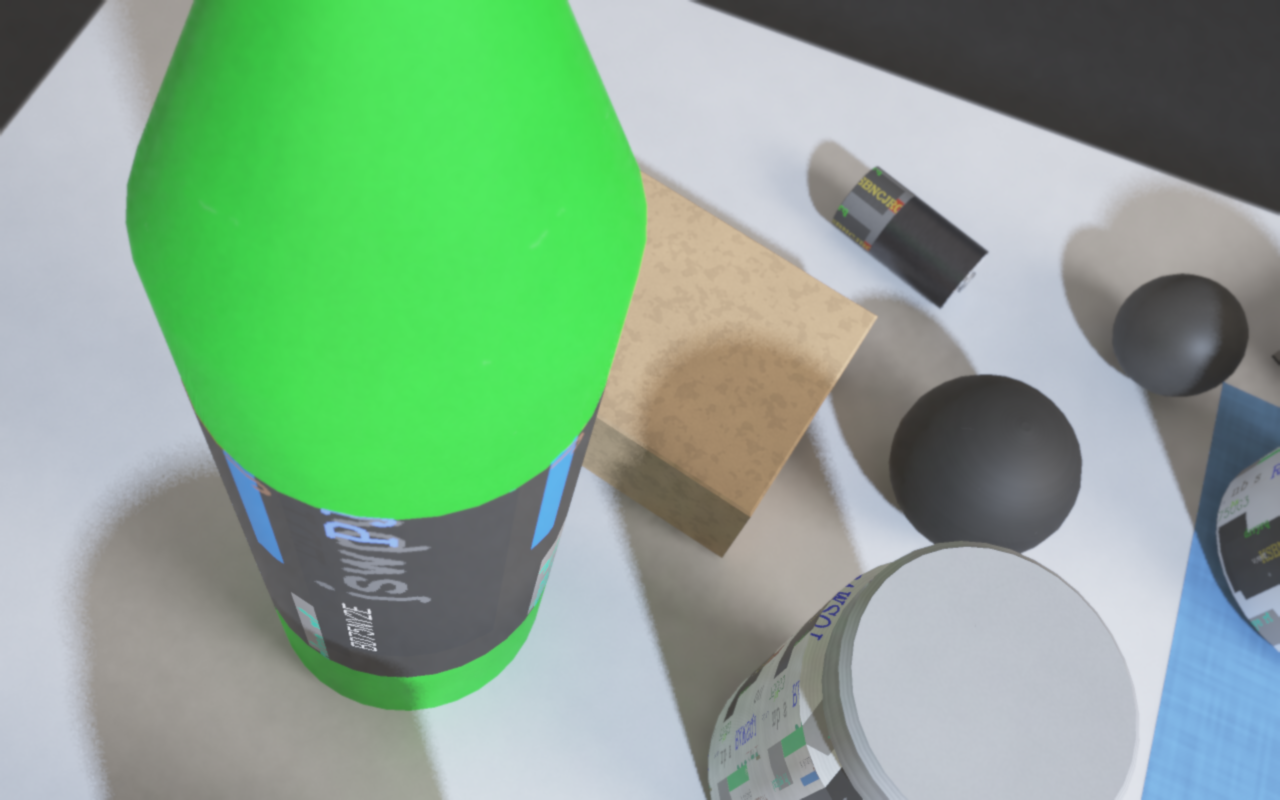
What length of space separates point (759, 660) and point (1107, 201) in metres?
0.239

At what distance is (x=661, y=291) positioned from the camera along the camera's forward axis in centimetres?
34.9

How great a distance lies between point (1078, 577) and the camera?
37.0 centimetres

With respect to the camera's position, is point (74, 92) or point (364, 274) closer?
point (364, 274)

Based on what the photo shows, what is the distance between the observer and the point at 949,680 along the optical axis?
226 millimetres

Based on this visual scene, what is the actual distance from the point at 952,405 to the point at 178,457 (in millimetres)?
229

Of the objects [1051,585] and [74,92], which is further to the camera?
[74,92]

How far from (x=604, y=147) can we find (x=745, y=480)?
18.3cm

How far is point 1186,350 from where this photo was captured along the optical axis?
1.232 ft

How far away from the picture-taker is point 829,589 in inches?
13.94

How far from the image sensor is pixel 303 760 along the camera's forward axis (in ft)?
1.007

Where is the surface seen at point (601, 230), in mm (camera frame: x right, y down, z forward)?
(-5, -23, 156)

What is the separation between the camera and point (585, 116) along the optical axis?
5.77 inches

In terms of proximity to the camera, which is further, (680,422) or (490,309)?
(680,422)

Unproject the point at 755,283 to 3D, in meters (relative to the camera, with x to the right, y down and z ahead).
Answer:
(0.036, -0.036, 0.356)

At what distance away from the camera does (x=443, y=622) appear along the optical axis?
0.244 m

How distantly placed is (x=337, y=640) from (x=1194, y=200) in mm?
375
